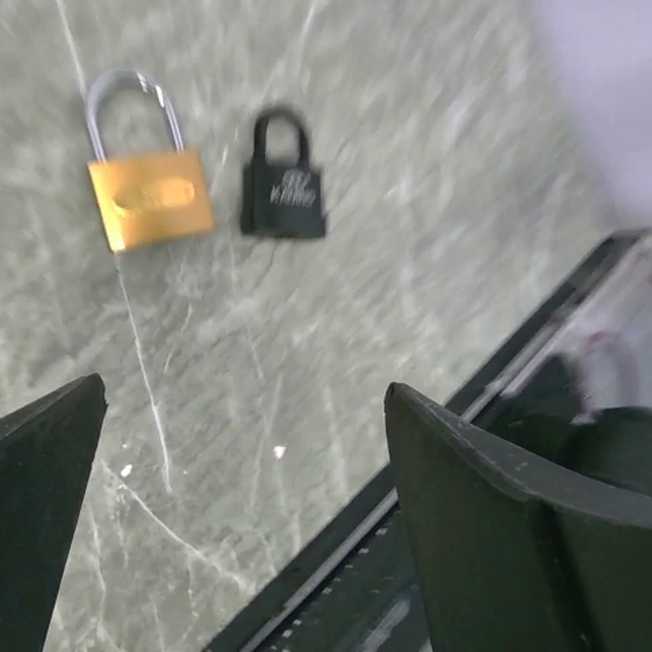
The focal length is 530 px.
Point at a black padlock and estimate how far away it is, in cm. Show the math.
Pixel: (283, 200)
Edge pixels: (245, 169), (321, 174)
Size in pixels = √((321 - 245)² + (174 - 169)²) = 76 px
True size ≈ 5.2 cm
Distance from the camera = focal length × true size / size in pixels = 530 × 5.2 / 76 = 36.3 cm
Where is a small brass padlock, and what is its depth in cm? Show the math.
Pixel: (152, 196)
Edge pixels: (120, 70), (163, 240)
Size in pixels = √((163 - 120)² + (240 - 70)²) = 175 px
True size ≈ 10.5 cm
Distance from the camera = focal length × true size / size in pixels = 530 × 10.5 / 175 = 31.8 cm
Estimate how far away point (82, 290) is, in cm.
31.1
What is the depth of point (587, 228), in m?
0.532
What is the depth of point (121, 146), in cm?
31.8
